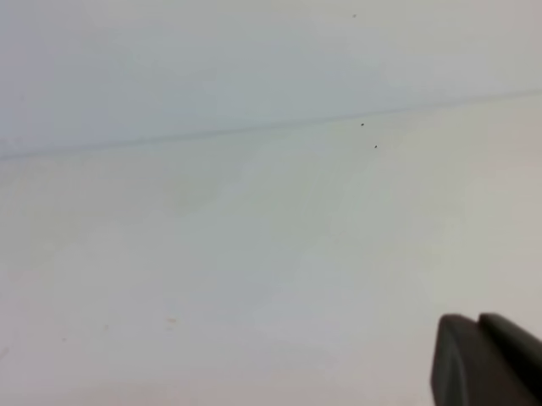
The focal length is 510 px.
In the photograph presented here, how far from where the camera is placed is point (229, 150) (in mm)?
547

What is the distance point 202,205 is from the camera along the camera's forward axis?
1.519ft

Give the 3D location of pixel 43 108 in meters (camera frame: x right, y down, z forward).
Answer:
(-0.233, -0.117, 0.554)

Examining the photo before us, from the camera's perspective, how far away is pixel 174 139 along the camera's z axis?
1.859 feet

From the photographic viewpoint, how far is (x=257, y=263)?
1.309 feet

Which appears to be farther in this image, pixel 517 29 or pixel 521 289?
pixel 517 29

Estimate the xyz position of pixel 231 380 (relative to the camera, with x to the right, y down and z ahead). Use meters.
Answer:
(-0.018, 0.098, 0.312)

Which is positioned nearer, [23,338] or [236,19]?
[23,338]

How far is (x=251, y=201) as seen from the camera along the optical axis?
0.469m

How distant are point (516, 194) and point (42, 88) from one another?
1.582 ft

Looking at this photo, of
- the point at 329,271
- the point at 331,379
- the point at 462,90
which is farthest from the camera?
the point at 462,90

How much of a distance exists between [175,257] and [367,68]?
0.339 m

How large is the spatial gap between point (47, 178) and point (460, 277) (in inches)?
15.02

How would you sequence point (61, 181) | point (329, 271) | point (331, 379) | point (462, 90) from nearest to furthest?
point (331, 379), point (329, 271), point (61, 181), point (462, 90)

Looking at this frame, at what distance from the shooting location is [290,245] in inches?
16.42

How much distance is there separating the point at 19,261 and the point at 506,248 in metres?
0.383

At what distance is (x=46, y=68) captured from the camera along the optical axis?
1.750ft

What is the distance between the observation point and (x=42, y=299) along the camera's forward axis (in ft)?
1.198

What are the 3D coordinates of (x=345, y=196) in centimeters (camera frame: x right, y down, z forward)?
(7.7, -2.0, 47.7)

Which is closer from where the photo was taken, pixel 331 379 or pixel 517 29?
pixel 331 379

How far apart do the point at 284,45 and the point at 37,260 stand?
1.113 feet

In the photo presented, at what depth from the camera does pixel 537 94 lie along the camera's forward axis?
0.638 meters

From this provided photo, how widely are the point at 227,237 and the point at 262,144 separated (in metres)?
0.168
